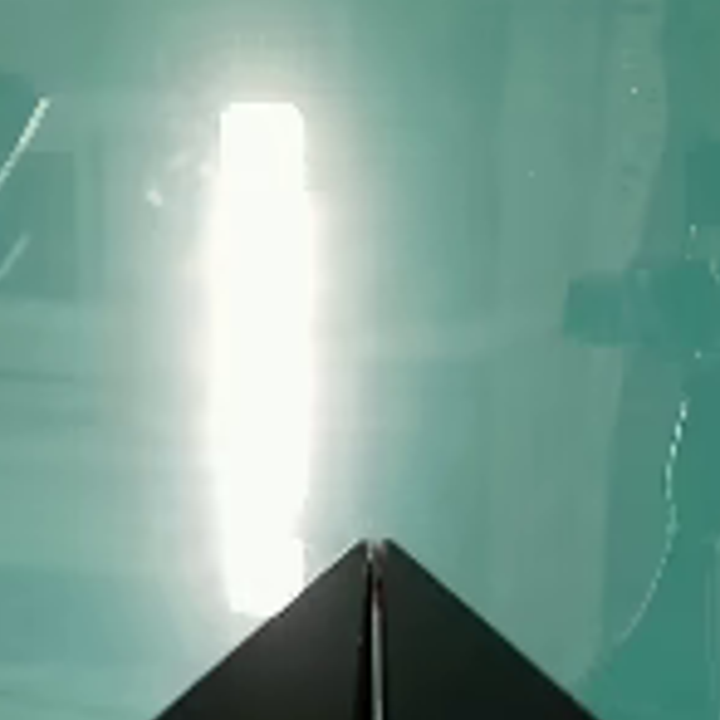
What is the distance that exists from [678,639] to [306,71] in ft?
0.821

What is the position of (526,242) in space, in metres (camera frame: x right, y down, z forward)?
(0.061, -0.043, 0.414)

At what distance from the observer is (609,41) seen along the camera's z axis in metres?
0.403

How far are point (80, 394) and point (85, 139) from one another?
0.330 feet

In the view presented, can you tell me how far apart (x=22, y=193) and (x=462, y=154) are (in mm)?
174

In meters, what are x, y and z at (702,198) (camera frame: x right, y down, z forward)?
(0.120, -0.056, 0.401)

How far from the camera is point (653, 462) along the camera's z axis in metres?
0.411

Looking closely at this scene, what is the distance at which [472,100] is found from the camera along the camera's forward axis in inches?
16.28

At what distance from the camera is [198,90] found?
43.2 centimetres

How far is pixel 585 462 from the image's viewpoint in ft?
1.364

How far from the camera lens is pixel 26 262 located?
446 mm

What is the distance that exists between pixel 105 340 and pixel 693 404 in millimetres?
225

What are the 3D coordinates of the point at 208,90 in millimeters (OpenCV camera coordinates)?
(-58, -103, 431)

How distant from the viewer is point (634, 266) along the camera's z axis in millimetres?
407

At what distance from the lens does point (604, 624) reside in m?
0.418

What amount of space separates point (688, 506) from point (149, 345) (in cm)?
21.3

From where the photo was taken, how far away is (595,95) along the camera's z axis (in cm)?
40.5
